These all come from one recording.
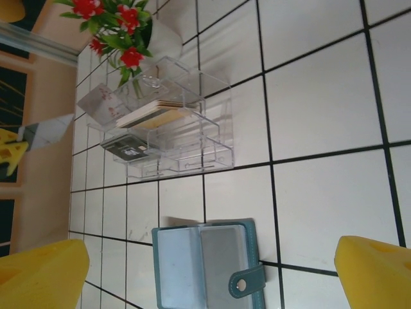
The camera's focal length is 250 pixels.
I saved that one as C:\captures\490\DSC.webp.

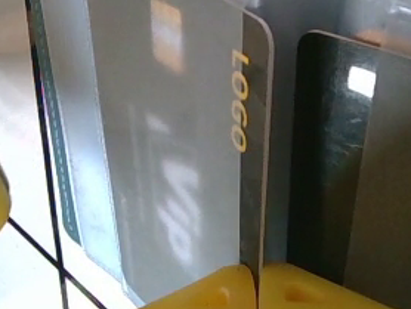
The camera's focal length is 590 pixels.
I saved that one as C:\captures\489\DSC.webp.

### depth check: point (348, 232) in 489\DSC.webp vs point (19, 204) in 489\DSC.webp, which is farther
point (19, 204) in 489\DSC.webp

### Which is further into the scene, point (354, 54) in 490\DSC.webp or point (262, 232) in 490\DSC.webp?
point (262, 232) in 490\DSC.webp

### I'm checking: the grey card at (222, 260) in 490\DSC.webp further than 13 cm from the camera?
yes

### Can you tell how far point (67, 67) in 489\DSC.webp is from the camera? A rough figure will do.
13 cm

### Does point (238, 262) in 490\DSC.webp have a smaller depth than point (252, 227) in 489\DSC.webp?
no

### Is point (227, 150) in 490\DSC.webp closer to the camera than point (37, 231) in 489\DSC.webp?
no

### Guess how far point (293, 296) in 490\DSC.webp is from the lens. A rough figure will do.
23 cm

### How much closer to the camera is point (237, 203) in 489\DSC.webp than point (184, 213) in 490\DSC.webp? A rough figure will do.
25 cm

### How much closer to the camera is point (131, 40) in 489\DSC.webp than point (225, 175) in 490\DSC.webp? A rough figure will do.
20 cm

